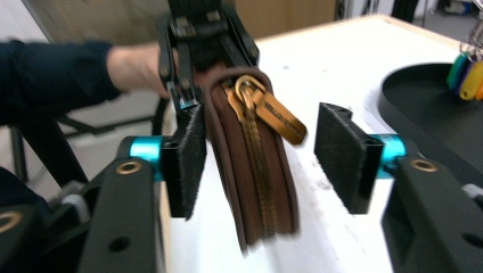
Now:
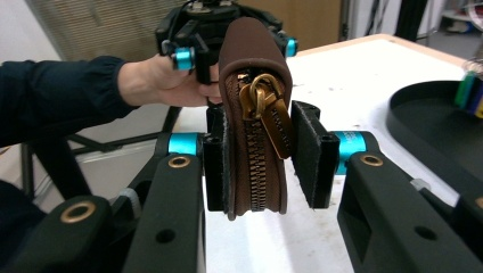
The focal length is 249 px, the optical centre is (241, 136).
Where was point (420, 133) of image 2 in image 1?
[410, 116]
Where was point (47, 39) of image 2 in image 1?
[30, 16]
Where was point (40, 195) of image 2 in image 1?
[33, 177]
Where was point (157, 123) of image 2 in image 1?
[150, 105]
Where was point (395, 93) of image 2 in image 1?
[389, 76]
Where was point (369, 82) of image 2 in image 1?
[363, 64]
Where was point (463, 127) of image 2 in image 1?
[451, 110]
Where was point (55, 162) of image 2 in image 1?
[45, 145]
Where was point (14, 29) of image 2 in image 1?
out of view
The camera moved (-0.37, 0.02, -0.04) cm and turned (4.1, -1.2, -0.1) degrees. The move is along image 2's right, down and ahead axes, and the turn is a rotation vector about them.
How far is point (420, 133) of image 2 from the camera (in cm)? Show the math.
Same point in image 1: (410, 116)
Lens distortion: small
With the camera's turn undone = (410, 116) rotated by (-4.1, 1.2, 0.1) degrees = (417, 134)
Disparity in x = 417 - 420 = -3 px, too small to triangulate
Depth ≈ 31.4 cm
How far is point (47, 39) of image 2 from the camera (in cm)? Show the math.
Same point in image 1: (30, 16)
Lens distortion: small
With the camera's turn undone = (30, 16) rotated by (-4.1, 1.2, 0.1) degrees = (45, 39)
Disparity in x = 45 - 47 = -2 px, too small to triangulate
Depth ≈ 183.0 cm
